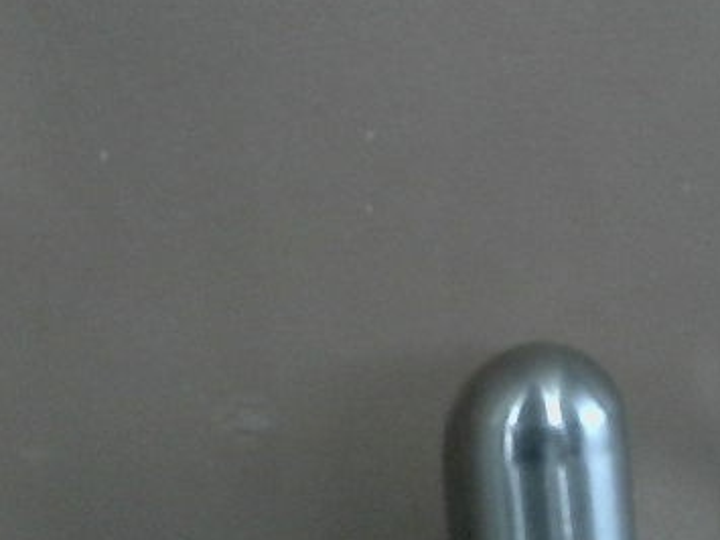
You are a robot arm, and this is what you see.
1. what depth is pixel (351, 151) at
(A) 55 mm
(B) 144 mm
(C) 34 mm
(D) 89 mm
(B)
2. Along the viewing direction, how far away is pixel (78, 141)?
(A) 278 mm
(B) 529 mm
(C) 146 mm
(C)
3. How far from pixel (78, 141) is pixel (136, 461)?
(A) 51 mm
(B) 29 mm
(A)
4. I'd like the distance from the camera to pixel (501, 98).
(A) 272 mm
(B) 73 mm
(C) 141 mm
(C)
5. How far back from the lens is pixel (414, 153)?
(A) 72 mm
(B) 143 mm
(B)
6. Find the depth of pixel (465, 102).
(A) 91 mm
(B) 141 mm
(B)
